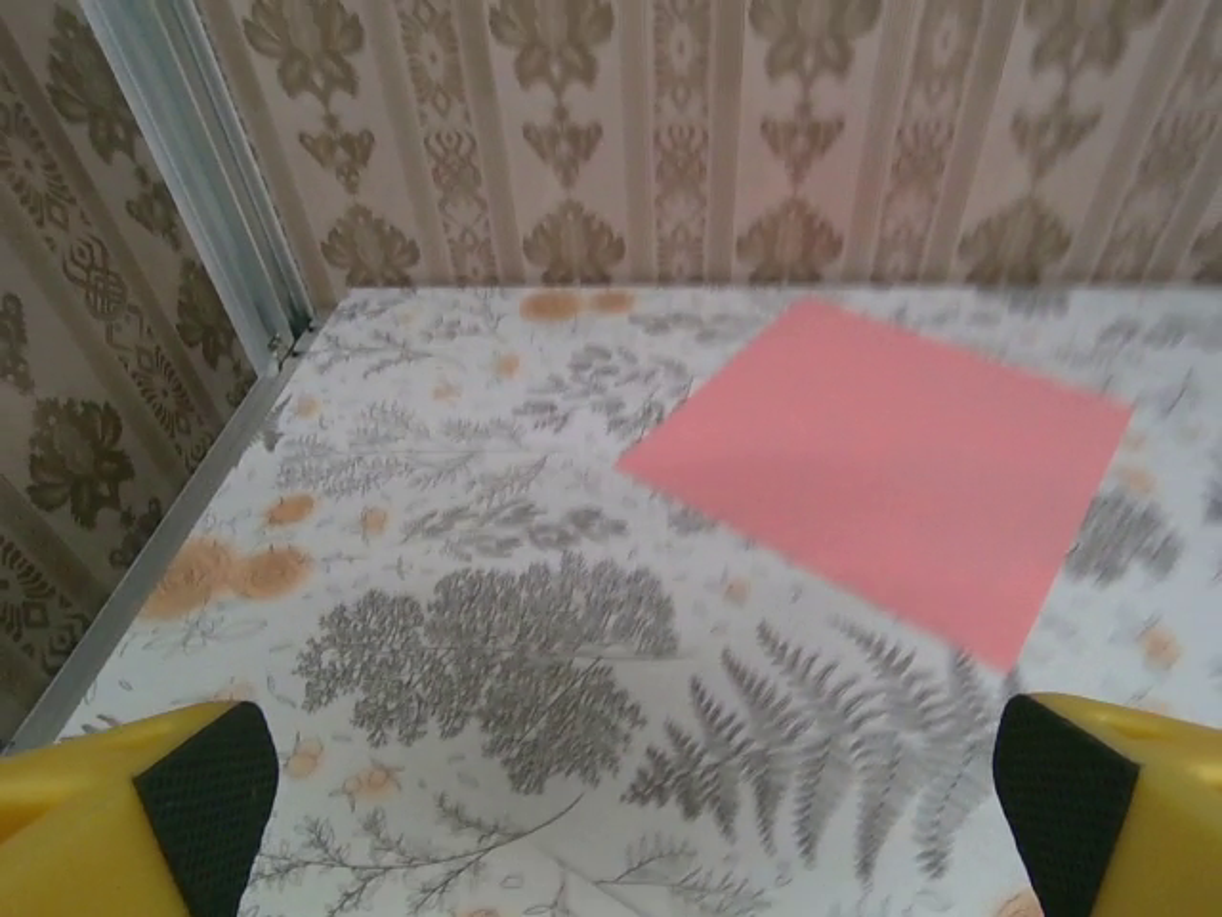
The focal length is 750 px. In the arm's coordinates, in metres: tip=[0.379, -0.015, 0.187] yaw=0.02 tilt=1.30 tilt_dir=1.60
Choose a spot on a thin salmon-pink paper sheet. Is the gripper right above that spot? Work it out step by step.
Thin salmon-pink paper sheet: at (913, 469)
Where the gripper would land: below the image
Offset right in the image ≈ 0.136 m
Offset up in the image ≈ 0.225 m
Image right, in the arm's axes = (cos(yaw), sin(yaw)) = (cos(0.02), sin(0.02)) = (1.000, 0.020)
Image up, in the arm's axes = (-sin(yaw), cos(yaw)) = (-0.020, 1.000)
Move = offset right × image right + offset up × image up = 0.136 × (1.000, 0.020) + 0.225 × (-0.020, 1.000) = (0.132, 0.228) m
Target = tip + move = (0.379, -0.015) + (0.132, 0.228) = (0.511, 0.213) m
Length of the move = √(0.132² + 0.228²) = 0.263 m
Lined up (within 0.02 m)? 0.263 ≥ 0.02, so no
